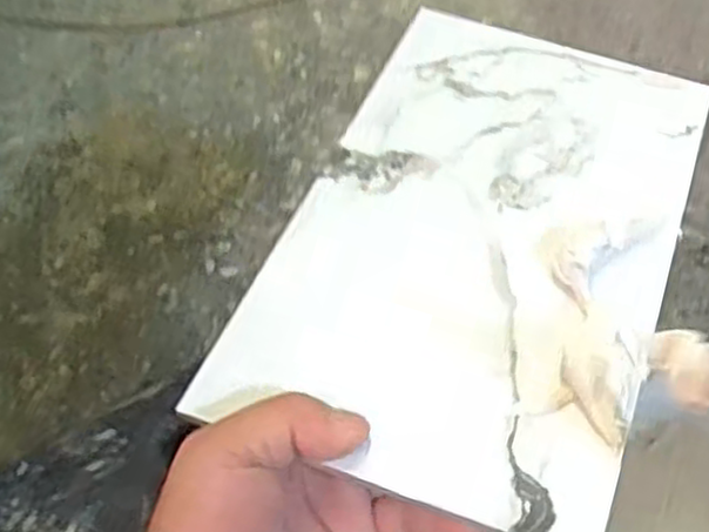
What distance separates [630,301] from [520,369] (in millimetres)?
60

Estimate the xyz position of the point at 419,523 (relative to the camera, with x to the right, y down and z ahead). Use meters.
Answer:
(0.027, 0.103, 0.338)

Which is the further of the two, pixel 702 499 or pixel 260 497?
pixel 702 499

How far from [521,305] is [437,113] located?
12.2 centimetres

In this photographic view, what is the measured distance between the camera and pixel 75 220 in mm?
969

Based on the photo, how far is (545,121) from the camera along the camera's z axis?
1.362ft

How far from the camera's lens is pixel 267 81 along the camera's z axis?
40.76 inches

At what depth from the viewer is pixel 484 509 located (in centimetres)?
31.8

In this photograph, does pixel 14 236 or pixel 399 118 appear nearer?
pixel 399 118

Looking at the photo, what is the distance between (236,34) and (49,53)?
0.722 feet

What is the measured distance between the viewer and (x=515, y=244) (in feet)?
1.228

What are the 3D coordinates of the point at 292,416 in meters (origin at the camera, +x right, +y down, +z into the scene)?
(-0.021, 0.055, 0.315)

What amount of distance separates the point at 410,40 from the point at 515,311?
177mm

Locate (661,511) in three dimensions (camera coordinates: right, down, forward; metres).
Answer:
(0.299, 0.240, 0.781)

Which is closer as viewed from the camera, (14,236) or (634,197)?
(634,197)

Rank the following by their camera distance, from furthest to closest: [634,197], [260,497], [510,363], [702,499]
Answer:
[702,499] → [634,197] → [510,363] → [260,497]

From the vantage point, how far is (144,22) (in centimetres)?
108.4

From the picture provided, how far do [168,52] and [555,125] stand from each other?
751 mm

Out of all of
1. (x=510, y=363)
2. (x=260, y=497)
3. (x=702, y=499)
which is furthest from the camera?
(x=702, y=499)

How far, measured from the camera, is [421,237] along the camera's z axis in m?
0.380

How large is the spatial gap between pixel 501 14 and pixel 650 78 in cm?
68.6

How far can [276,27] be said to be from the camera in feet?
3.493

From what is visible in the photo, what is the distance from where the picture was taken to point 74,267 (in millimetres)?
945
